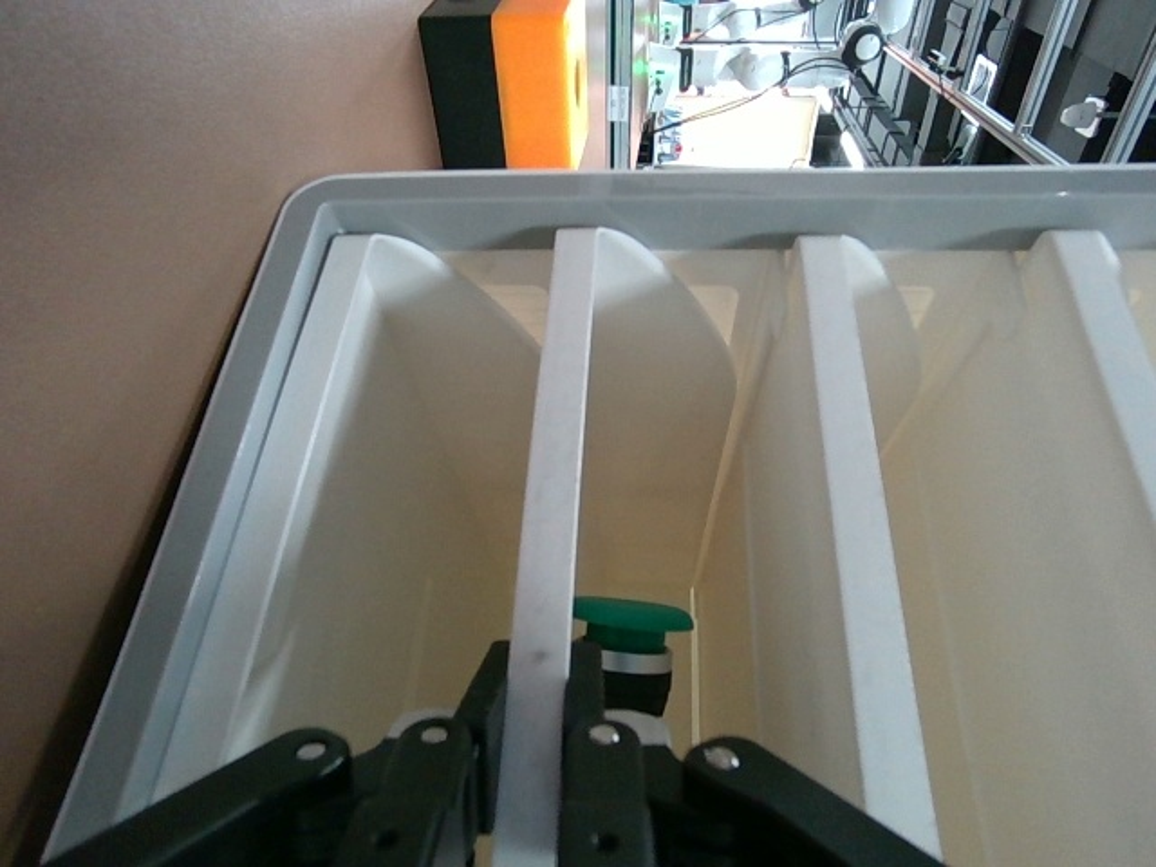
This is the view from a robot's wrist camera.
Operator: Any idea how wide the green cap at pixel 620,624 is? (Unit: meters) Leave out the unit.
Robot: 0.014
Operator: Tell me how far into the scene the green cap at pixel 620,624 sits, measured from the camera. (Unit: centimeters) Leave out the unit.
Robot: 19.8
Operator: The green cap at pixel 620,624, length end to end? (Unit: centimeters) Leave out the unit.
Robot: 2.9
